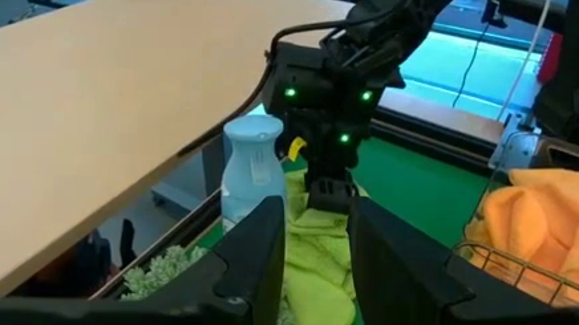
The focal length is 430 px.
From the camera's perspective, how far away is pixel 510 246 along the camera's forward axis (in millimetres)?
449

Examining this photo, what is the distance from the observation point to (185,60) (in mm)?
914

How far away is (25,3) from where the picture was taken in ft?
11.082

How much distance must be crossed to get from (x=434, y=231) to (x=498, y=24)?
2.454 feet

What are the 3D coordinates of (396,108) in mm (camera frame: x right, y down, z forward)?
(196, -101, 798)

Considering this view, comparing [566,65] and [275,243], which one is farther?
[566,65]

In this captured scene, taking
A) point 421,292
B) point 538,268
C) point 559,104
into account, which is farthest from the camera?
point 559,104

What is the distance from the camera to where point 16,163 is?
24.26 inches

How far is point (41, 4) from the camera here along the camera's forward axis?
3.320 meters

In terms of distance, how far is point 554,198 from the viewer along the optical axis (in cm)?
47.5

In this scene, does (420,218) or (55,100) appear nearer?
(420,218)

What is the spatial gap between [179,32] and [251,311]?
1071mm

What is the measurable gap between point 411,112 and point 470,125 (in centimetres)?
10.3

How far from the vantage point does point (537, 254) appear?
17.32 inches

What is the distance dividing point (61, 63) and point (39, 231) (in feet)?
1.652

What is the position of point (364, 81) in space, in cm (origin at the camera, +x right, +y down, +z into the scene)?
(7.6, -8.3, 44.1)

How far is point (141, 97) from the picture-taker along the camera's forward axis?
78.1cm

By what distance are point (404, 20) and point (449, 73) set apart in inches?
97.40

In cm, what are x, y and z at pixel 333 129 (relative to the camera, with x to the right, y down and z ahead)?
(4.8, -3.7, 47.6)

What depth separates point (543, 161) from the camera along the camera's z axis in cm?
60.9

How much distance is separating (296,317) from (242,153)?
0.659 ft

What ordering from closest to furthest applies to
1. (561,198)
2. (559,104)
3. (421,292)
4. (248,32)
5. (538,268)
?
1. (421,292)
2. (538,268)
3. (561,198)
4. (559,104)
5. (248,32)
